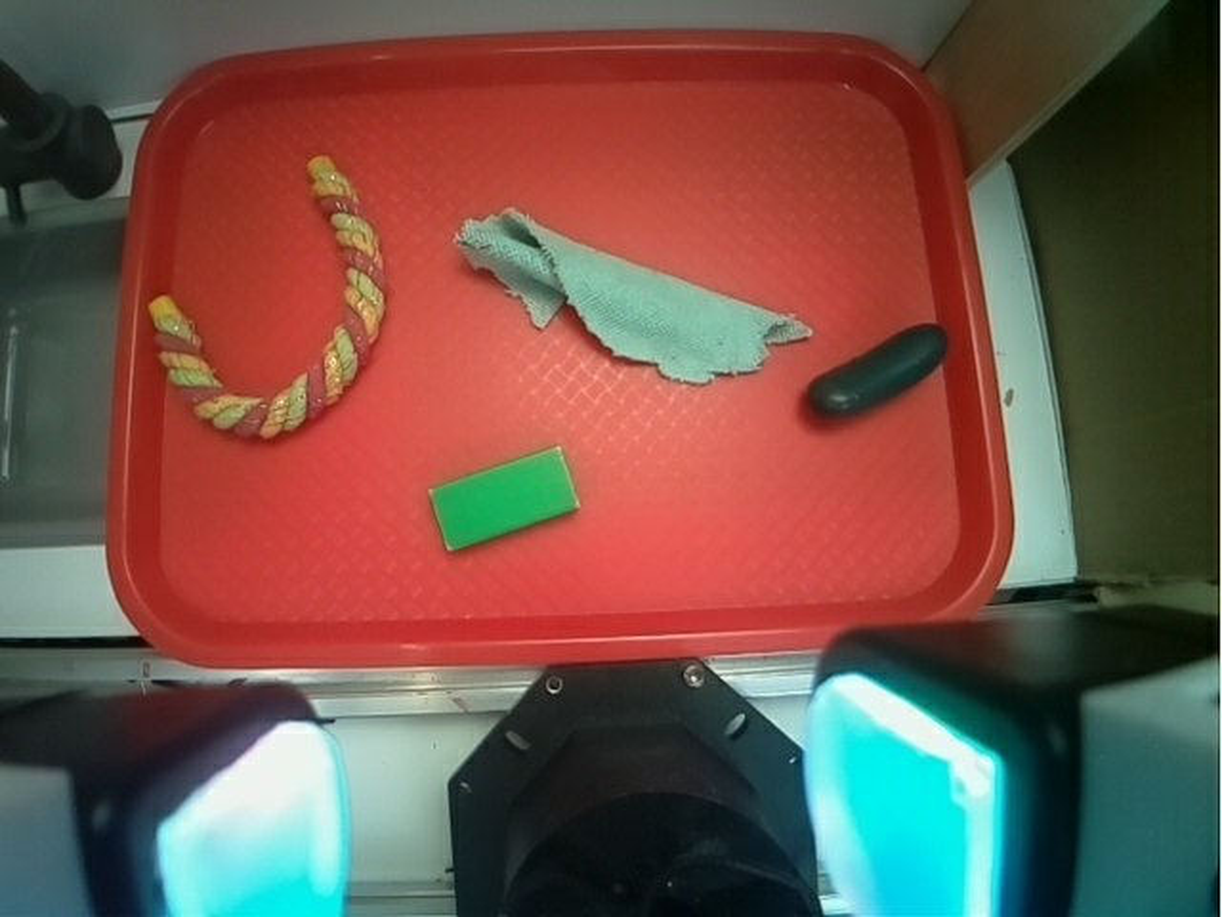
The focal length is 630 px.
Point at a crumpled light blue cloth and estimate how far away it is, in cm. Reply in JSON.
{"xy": [640, 306], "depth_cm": 29.0}
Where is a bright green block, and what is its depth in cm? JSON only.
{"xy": [503, 497], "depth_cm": 28.0}
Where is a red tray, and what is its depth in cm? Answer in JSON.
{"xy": [573, 631], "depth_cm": 27.7}
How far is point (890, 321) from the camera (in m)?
0.305
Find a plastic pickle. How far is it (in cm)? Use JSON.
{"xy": [877, 373], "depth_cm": 28.6}
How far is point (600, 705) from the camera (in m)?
0.270
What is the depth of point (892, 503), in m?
0.296
